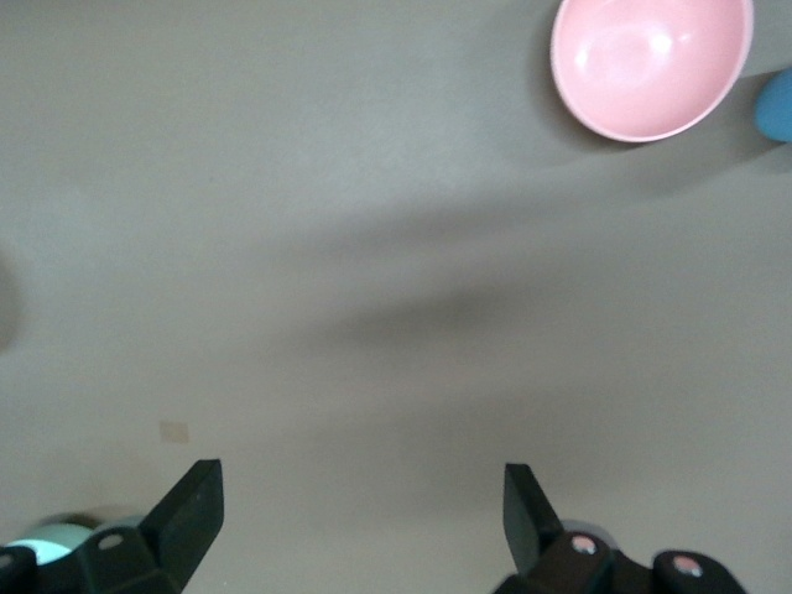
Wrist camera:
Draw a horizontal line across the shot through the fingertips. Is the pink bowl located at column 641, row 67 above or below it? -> above
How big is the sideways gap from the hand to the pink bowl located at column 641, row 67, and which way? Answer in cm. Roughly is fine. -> right: 21 centimeters
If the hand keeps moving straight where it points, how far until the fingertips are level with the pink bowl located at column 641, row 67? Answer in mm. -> ~241 millimeters
